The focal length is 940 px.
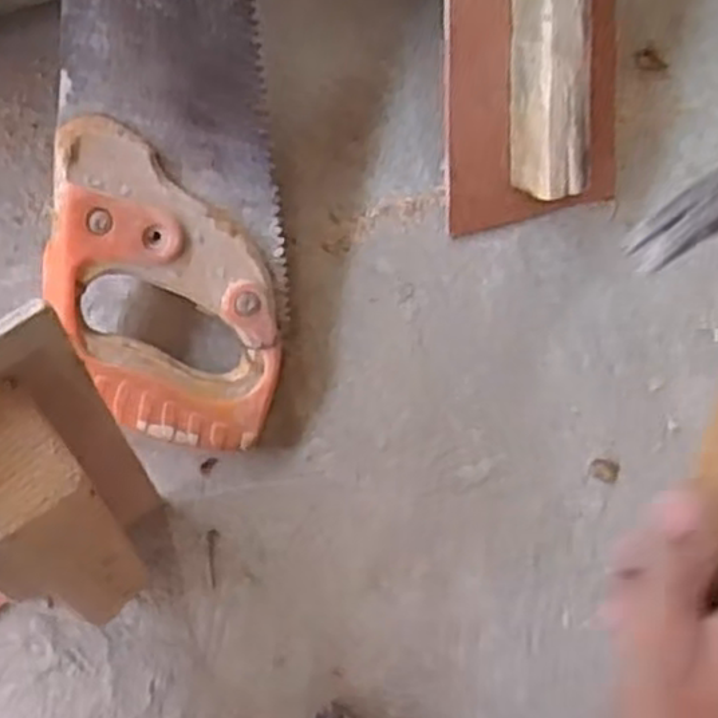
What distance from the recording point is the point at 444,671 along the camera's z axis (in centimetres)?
49.9

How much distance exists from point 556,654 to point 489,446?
0.115m

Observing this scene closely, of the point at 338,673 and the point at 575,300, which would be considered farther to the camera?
the point at 575,300

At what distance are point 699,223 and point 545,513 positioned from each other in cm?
26.2

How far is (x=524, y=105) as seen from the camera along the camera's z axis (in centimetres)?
48.4

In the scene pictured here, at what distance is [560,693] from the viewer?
0.508m

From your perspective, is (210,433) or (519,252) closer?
(210,433)

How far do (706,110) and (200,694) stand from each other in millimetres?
415

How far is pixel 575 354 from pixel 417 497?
0.385 feet

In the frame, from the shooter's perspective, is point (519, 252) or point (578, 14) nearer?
point (578, 14)

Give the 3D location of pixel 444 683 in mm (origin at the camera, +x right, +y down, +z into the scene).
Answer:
(44, 172, 498)

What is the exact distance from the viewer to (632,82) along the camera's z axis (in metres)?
0.549

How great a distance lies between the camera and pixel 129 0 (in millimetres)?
400

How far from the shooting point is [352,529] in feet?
1.602

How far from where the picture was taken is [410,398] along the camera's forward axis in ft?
1.655

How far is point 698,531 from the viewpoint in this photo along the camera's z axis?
33.5 centimetres

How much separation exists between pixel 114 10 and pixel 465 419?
0.870 ft

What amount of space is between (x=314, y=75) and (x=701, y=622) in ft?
1.046

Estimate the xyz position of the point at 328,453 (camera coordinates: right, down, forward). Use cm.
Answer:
(-1.6, 4.9, 48.7)

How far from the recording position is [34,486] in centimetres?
27.1

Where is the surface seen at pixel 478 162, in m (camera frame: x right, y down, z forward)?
(0.058, -0.098, 0.498)
